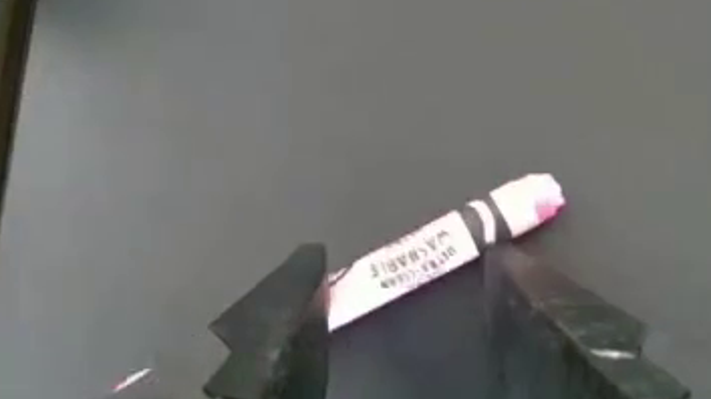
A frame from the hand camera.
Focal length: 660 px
- If we only count the gripper's forward direction, how far is the pink-red crayon at 438,258 from the fingertips? Answer in a sentence. Write absent for anything that's not in the picture.
- The remaining forward travel before the fingers are even with the pink-red crayon at 438,258 is 0.5 centimetres.
